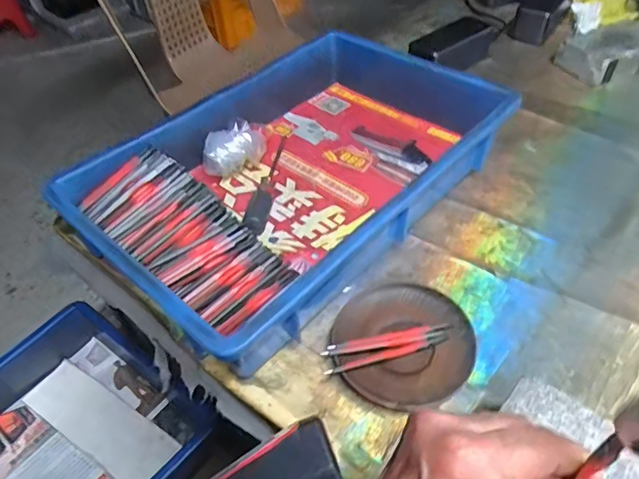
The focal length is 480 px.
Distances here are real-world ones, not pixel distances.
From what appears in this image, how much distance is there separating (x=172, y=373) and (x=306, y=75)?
1.391 feet

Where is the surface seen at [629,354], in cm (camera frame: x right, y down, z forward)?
(25.2, 9.3, 39.1)

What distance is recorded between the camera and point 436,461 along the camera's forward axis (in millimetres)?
200

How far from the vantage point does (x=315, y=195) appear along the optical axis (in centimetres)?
54.1

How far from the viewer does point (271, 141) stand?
0.593 metres

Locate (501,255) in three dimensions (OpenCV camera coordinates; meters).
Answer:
(0.176, 0.015, 0.463)

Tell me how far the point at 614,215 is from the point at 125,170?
1.657ft

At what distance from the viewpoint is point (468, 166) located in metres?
0.527

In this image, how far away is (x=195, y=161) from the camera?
1.835ft

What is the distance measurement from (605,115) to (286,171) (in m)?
0.433

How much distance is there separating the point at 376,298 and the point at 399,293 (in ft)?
0.073

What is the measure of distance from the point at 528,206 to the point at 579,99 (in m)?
0.242

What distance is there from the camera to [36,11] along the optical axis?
1.947 metres

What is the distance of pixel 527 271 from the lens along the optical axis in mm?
449

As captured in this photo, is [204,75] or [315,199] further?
[204,75]

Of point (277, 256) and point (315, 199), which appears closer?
point (277, 256)

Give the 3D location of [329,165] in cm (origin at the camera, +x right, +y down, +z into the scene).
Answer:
(1.2, -8.9, 57.4)

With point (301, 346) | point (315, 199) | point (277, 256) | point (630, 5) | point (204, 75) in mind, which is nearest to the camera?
point (301, 346)

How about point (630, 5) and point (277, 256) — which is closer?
point (277, 256)

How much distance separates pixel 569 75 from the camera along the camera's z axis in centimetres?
68.4

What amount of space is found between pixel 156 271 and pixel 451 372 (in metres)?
0.273

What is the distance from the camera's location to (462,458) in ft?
0.642

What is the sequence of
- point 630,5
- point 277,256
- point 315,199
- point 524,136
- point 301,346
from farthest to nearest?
point 630,5, point 524,136, point 315,199, point 277,256, point 301,346
